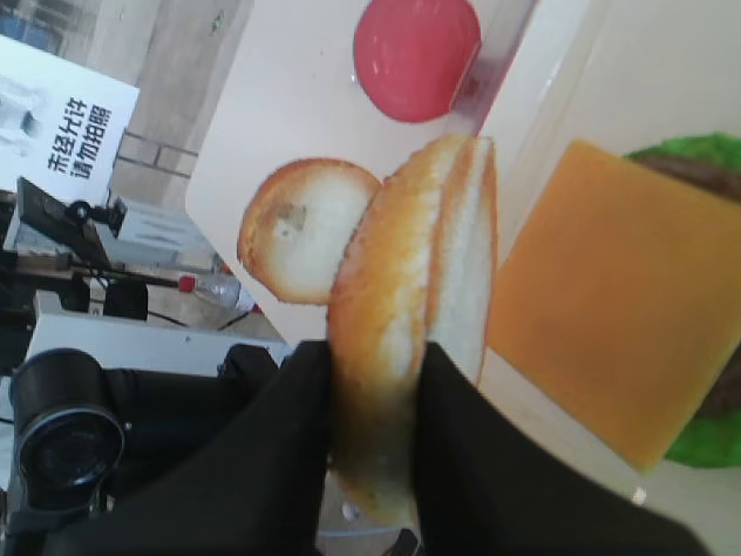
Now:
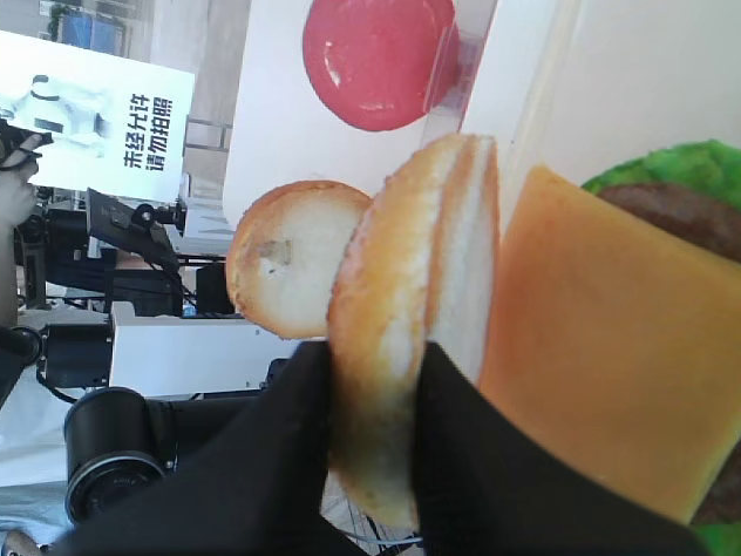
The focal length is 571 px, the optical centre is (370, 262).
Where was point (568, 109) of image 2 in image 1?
[577, 119]
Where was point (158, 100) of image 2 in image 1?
[97, 108]
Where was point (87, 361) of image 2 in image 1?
[3, 347]
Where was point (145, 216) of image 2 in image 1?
[81, 213]
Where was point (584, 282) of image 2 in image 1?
[613, 225]
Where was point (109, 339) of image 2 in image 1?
[30, 327]
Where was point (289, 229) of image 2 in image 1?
[306, 196]
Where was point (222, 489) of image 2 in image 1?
on the gripper
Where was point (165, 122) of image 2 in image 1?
[100, 131]
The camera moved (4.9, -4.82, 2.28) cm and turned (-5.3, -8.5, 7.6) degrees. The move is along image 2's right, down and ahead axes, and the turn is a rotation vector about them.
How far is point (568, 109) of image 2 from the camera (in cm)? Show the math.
Same point in image 1: (577, 119)
Lens distortion: small
Without the rotation = (577, 119) rotated by (5.3, 8.5, -7.6) degrees = (660, 14)
Parallax in y = 14 - 109 = -95 px
Pixels from centre = 14 - 262 = -248 px
Depth = (focal length · move down - pixels from centre · move ahead) / parallax = (571 · (-4.82) - (-248) · 2.28) / (-95) = (-2752.22 - (-565.44)) / (-95) = -2186.78 / (-95) = 23.0 cm
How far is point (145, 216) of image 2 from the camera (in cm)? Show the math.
Same point in image 1: (81, 213)
Lens distortion: small
Without the rotation = (81, 213) rotated by (5.3, 8.5, -7.6) degrees = (171, 195)
Parallax in x = 171 - 145 = 26 px
Pixels from centre = 171 - 370 = -199 px
Depth = (focal length · move right - pixels from centre · move ahead) / parallax = (571 · 4.9 - (-199) · 2.28) / 26 = (2797.9 - (-453.72)) / 26 = 3251.62 / 26 = 125.1 cm
